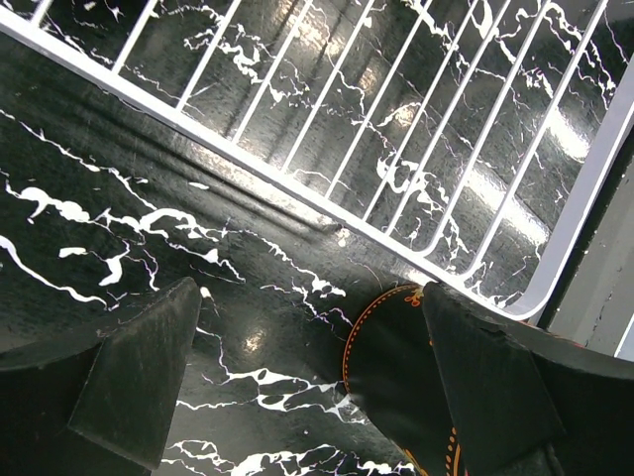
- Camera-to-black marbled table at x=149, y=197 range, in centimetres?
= 19.8
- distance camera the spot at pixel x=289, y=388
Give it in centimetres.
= 25.1
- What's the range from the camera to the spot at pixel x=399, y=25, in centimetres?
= 24.5
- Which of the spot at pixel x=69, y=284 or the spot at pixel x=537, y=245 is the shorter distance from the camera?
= spot at pixel x=69, y=284
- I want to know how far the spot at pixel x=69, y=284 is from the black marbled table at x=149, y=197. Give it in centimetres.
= 5.7
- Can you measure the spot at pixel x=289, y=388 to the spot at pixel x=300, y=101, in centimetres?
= 17.9
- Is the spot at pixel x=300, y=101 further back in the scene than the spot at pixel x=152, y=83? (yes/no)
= yes
